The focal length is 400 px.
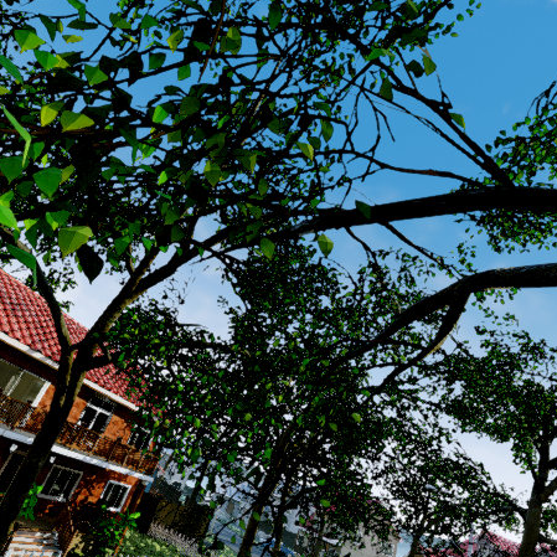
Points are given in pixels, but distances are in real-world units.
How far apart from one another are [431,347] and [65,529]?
1948 cm

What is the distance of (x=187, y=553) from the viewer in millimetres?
24898

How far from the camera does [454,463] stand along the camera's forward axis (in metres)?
16.5

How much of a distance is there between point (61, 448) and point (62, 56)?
55.5 ft

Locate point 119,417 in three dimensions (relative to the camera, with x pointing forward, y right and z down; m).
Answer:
(21.28, -8.68, 7.60)

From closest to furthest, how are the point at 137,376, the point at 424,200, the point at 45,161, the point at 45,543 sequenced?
the point at 45,161 < the point at 424,200 < the point at 137,376 < the point at 45,543

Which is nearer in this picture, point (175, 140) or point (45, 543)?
point (175, 140)

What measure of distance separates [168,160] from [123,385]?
22.8m

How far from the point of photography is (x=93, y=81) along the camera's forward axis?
4.69ft

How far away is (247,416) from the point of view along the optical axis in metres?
4.44

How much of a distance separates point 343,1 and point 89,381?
20188 mm

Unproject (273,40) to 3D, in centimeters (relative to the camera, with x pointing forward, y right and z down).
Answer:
(200, -3, -119)

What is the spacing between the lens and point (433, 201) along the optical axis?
2.08 metres

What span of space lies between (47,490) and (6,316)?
8.45 metres

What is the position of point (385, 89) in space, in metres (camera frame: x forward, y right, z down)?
(1.42, 0.37, -0.66)

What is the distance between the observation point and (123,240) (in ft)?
6.29

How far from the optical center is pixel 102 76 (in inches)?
57.3

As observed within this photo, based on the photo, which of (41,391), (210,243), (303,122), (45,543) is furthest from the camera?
(41,391)

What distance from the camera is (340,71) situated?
20.8ft

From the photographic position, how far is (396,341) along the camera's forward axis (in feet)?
15.2

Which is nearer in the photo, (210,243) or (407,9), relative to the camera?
(407,9)

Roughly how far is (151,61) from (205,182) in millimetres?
764
